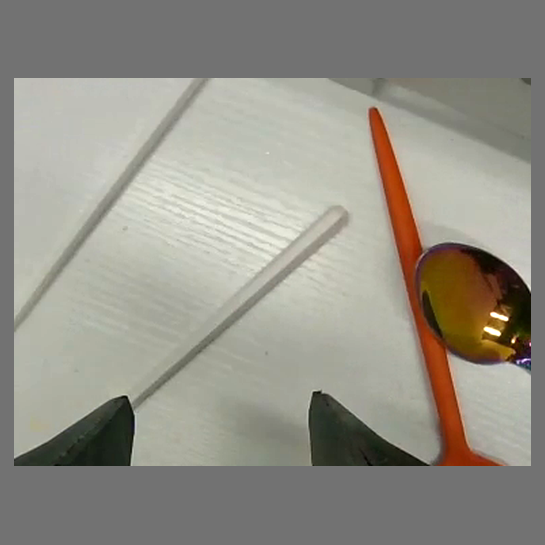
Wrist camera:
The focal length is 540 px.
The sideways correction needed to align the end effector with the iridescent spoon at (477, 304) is 0.086 m right.
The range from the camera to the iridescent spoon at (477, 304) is 0.180 m.
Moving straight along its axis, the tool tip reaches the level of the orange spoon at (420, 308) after 0.046 m.
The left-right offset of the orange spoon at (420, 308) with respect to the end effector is 0.069 m right.
